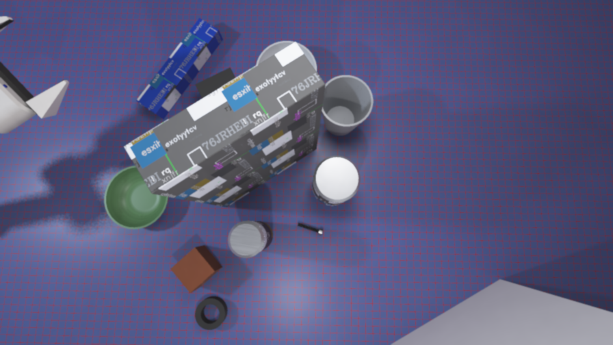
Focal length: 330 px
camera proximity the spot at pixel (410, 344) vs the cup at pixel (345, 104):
The spot at pixel (410, 344).
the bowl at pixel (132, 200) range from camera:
611 millimetres.
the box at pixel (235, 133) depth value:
325 millimetres.
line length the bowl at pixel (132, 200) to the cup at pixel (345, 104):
440 millimetres.
